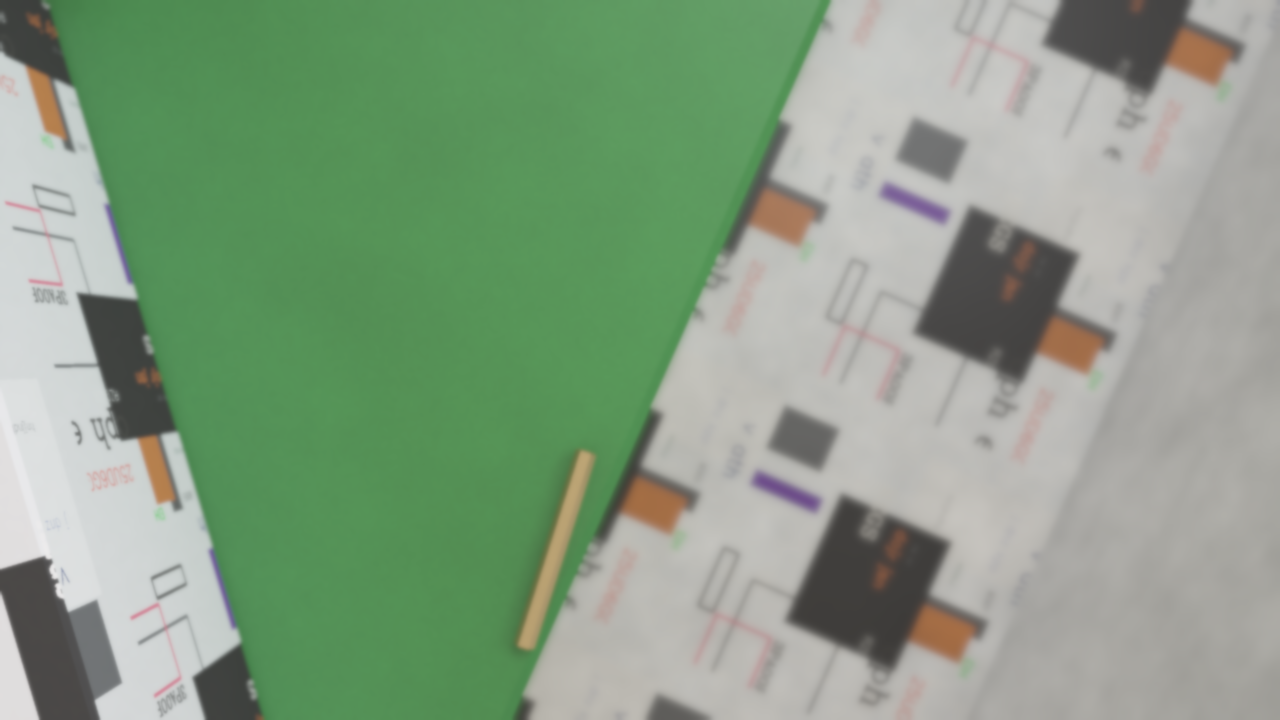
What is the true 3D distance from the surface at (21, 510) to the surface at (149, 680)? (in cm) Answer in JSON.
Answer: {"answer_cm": 3.3}
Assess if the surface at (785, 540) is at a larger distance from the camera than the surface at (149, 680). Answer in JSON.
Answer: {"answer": true}
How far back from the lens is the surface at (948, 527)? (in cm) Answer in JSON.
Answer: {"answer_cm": 94.0}
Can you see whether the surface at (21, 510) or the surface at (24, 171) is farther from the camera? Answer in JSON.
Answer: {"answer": "surface at (24, 171)"}
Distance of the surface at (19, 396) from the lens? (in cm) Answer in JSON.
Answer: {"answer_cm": 16.9}
